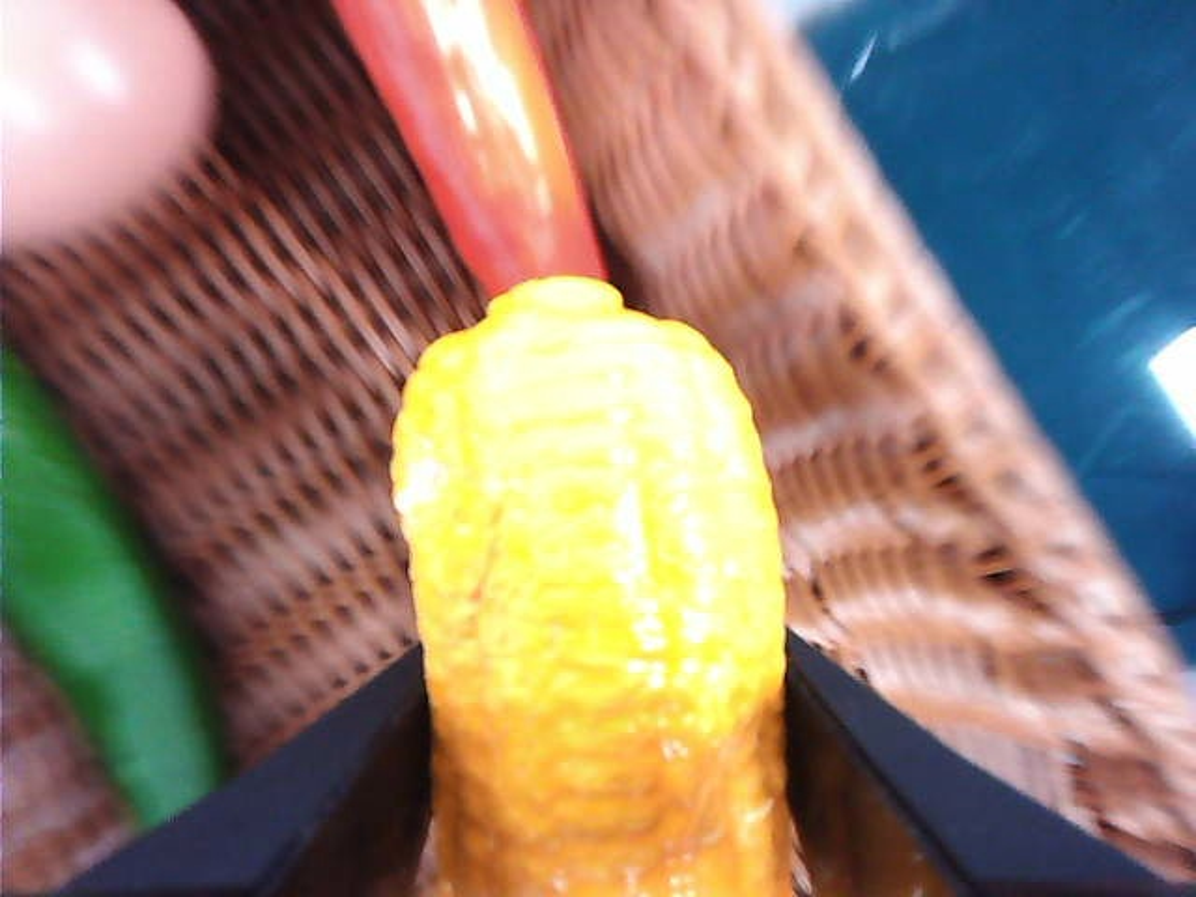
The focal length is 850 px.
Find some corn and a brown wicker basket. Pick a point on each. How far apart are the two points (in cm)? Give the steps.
Corn: at (583, 496), depth ≈ 9.4 cm
Brown wicker basket: at (230, 341), depth ≈ 17.9 cm
Difference across the image ≈ 8.2 cm
Depth difference = 17.9 - 9.4 = 8.5 cm
Distance = √(difference across the image² + depth difference²) = √(8.2² + 8.5²) = 11.8 cm
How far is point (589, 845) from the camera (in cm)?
9.3
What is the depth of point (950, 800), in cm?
7.7
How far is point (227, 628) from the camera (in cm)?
17.9
